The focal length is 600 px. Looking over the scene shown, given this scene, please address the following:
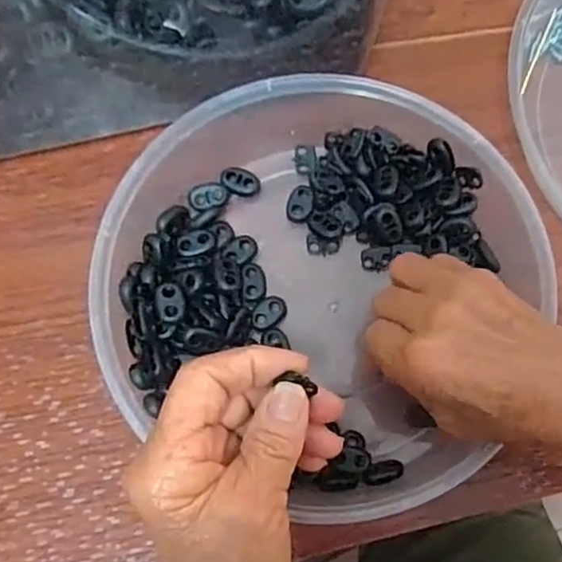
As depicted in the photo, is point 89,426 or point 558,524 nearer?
point 89,426

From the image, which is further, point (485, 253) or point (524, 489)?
point (485, 253)

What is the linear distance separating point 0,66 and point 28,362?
0.461ft

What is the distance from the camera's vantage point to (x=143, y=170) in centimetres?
33.6

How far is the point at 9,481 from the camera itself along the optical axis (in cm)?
33.2

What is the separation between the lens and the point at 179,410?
22.7 centimetres

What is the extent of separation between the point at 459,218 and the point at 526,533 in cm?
25.1

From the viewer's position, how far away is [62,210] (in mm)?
375

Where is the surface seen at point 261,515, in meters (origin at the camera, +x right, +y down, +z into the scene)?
(-0.007, 0.086, 0.216)

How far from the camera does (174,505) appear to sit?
0.702 ft

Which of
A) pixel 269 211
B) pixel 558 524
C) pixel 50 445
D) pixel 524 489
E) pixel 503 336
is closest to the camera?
pixel 503 336

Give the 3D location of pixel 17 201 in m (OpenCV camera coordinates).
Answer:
(-0.141, -0.039, 0.382)

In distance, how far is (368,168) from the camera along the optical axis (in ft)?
1.17

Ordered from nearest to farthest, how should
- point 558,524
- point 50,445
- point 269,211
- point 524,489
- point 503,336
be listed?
point 503,336
point 524,489
point 50,445
point 269,211
point 558,524

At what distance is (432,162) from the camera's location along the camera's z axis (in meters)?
0.35

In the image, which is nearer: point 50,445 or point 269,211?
point 50,445

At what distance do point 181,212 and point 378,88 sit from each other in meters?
0.13

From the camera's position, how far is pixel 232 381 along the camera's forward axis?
238mm

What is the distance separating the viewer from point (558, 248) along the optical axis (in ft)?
1.14

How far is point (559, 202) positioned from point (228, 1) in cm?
20.7

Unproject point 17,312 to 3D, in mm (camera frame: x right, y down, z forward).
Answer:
(-139, 21, 362)

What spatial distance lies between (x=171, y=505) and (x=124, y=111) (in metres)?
0.23

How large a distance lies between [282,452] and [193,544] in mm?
48
